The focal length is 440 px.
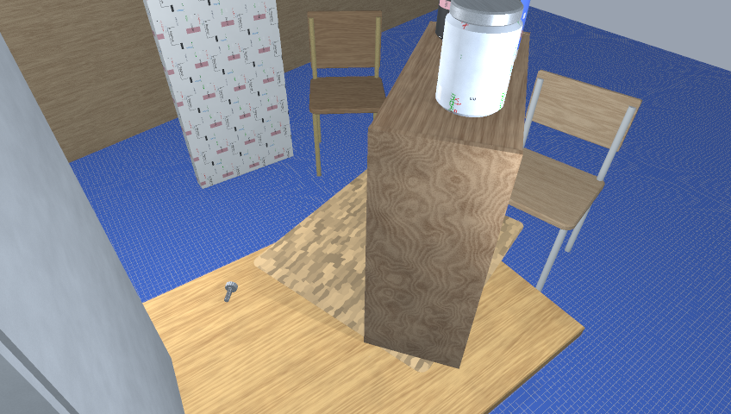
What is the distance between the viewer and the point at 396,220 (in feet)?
1.949

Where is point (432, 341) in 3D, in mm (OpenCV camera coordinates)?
(113, 227, 746)

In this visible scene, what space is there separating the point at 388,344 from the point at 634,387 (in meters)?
1.444

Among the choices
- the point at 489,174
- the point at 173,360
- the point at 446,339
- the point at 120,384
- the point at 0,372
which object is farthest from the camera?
the point at 173,360

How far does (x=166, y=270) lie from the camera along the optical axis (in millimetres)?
2134

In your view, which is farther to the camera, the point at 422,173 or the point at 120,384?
the point at 422,173

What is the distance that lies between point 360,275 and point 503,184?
1.604 ft

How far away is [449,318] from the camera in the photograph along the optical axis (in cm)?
69.4

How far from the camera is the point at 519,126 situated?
0.523 m

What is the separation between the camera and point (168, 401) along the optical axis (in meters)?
0.602

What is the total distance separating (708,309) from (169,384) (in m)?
2.298

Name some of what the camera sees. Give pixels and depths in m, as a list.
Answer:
- jar [477, 55]: 0.482 m

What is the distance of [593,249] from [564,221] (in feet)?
2.192

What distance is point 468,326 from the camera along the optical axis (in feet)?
2.271

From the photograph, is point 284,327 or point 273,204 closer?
point 284,327

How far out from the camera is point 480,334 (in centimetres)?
82.9

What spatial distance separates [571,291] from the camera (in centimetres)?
206.7

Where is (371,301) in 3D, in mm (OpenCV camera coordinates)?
(11, 156, 725)
